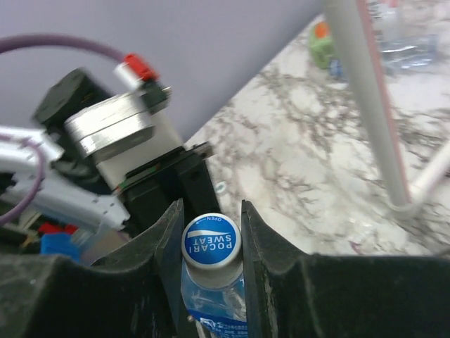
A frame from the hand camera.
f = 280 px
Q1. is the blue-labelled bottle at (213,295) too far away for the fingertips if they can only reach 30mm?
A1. yep

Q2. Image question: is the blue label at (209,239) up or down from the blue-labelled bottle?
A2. up

